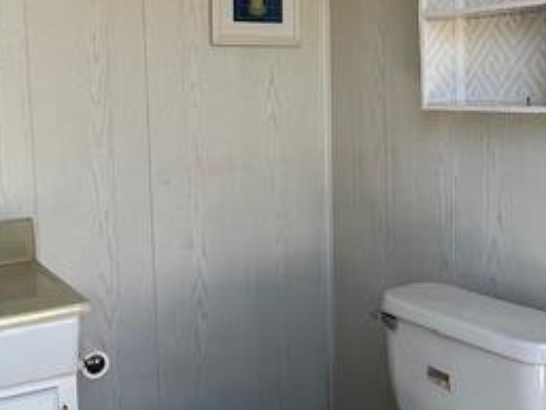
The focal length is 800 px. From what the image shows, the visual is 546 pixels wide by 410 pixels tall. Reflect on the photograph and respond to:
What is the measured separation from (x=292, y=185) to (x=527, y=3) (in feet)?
3.64

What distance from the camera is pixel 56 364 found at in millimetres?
1752

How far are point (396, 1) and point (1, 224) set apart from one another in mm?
1254

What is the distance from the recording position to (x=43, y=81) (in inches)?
84.4

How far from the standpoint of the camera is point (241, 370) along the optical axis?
2580 mm

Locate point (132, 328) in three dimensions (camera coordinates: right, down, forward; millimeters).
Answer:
(-409, 357, 2368)

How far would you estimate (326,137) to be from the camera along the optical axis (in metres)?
2.63

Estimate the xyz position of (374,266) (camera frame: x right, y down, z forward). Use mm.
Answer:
(318, 188, 2477)

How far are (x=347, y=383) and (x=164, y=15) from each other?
1.33m

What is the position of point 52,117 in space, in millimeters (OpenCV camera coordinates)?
(-598, -239, 2166)

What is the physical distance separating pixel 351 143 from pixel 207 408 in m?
0.95

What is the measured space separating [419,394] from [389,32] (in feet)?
3.40

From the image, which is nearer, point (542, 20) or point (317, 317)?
point (542, 20)

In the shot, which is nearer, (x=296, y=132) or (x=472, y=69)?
(x=472, y=69)

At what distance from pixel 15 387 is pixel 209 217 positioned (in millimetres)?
883

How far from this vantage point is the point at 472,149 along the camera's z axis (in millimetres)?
2051

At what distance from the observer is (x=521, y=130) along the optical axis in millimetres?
1895

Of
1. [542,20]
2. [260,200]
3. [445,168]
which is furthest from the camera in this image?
[260,200]

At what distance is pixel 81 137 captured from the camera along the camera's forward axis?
7.26ft

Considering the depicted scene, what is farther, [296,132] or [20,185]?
[296,132]

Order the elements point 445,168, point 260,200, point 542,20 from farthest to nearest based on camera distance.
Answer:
point 260,200
point 445,168
point 542,20

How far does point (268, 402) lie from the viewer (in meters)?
2.65

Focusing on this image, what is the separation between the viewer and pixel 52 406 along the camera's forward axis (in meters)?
1.77
